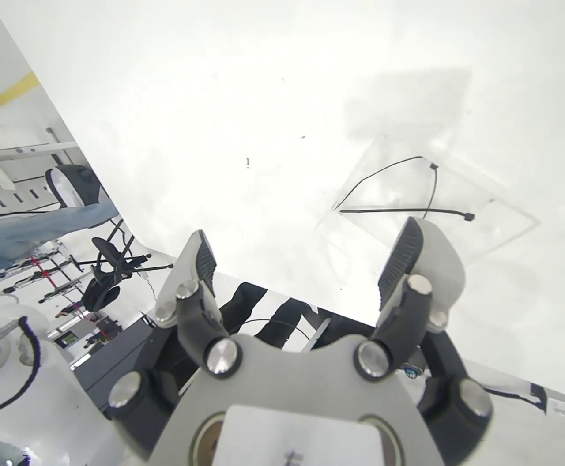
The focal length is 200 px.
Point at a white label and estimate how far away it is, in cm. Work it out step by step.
Pixel: (256, 436)
Edges: (220, 435), (379, 435)
Size in the image = 379 - 220 = 159 px
Physical size ~ 3.5 cm
Distance = focal length * physical size / size in the image = 200 * 3.5 / 159 = 4.4 cm
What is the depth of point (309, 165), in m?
0.19
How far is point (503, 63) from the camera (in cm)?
10.4
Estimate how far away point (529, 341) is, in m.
0.16
